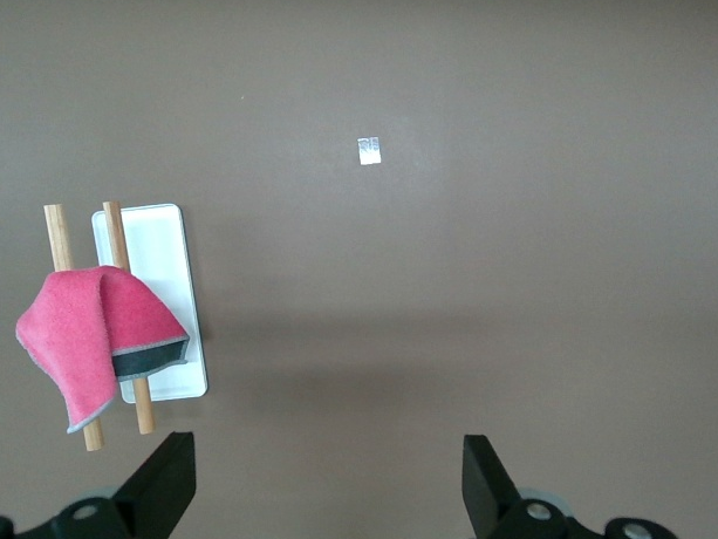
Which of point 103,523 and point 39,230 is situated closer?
point 103,523

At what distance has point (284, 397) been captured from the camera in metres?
0.567

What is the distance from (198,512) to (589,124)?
68.4 cm

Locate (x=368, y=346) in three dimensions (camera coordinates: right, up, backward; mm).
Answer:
(12, -94, -559)

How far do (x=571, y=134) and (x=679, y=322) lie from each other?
0.268 metres

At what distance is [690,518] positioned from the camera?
0.576m

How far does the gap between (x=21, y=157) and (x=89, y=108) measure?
0.337 ft

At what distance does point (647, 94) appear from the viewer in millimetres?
524

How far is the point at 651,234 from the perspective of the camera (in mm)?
540

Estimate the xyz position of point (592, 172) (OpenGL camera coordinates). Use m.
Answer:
(0.276, 0.114, -0.534)

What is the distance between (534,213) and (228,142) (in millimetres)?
372

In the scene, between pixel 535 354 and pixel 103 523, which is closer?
pixel 103 523

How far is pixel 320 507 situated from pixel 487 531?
529 millimetres

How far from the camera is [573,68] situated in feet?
1.712

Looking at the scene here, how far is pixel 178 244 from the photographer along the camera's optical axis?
544 millimetres

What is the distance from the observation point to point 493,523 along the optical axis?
0.372 feet

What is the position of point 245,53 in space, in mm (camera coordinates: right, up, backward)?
(-132, 250, -524)

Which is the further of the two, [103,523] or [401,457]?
[401,457]

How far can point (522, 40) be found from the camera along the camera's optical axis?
51.9 centimetres

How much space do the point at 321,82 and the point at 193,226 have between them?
22.8 cm

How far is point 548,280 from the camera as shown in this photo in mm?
547
